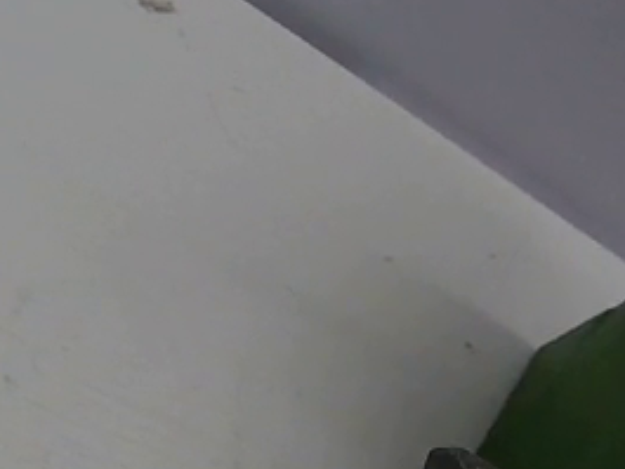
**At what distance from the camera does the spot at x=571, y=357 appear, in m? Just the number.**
0.505

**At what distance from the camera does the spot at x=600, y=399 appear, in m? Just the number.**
0.428

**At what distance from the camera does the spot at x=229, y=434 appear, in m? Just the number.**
0.396

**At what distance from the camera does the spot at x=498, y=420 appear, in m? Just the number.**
0.511

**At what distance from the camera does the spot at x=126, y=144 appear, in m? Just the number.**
0.456

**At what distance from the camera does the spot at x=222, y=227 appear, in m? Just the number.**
0.466

